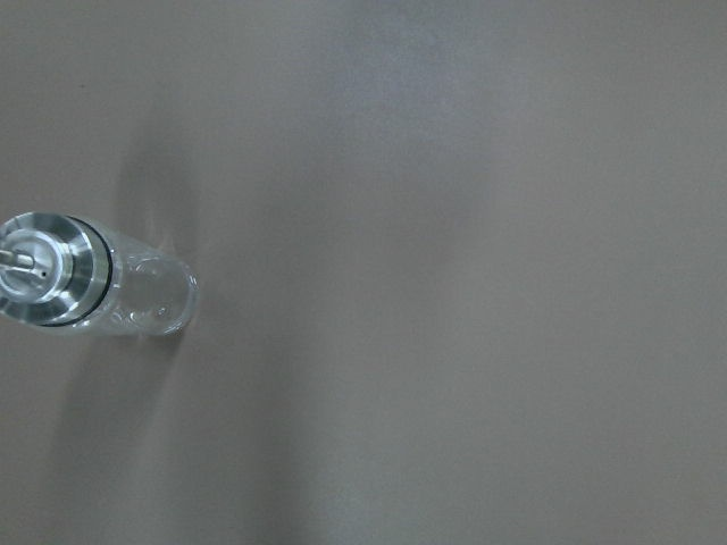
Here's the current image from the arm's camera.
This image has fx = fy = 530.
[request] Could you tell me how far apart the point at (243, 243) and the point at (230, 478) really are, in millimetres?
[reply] Approximately 176mm.
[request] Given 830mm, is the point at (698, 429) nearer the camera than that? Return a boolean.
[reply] True
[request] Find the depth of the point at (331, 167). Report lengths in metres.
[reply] Approximately 0.41m.
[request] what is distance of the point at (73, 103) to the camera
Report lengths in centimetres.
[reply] Approximately 41cm.
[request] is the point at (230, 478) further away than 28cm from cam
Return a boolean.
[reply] True
